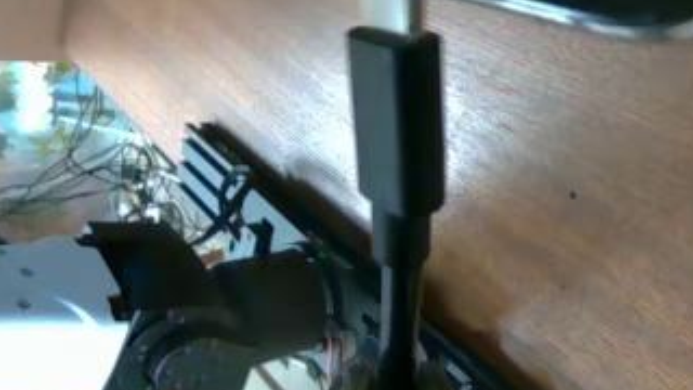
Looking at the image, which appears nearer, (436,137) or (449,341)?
(436,137)

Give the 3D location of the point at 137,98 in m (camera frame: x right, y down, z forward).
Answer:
(-0.200, -0.094, 0.690)

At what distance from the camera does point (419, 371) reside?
89mm

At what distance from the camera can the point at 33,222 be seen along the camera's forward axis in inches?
105.46

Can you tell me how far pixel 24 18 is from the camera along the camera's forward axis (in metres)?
0.816

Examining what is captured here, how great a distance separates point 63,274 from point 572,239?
0.235 metres

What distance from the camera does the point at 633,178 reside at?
30.2 cm

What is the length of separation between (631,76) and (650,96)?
0.041ft

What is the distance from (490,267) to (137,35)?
45.3 centimetres

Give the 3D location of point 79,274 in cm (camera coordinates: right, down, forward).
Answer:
(-12.1, 3.5, 33.6)

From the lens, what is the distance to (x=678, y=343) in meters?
0.295

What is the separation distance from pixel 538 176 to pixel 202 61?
340mm

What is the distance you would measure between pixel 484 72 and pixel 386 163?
0.953 ft

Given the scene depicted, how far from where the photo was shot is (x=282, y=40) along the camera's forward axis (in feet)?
1.624

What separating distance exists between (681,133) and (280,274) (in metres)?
0.232

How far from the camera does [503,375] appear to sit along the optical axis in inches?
14.71

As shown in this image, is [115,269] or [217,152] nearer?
[115,269]

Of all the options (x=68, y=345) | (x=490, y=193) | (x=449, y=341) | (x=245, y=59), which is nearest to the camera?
(x=68, y=345)

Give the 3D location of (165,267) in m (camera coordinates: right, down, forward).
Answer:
(-0.089, 0.035, 0.361)

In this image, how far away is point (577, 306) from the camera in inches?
13.10

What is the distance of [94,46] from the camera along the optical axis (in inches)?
30.17

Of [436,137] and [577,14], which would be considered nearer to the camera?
[577,14]

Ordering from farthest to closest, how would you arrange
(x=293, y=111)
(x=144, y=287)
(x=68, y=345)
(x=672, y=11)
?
(x=293, y=111) > (x=144, y=287) > (x=68, y=345) > (x=672, y=11)
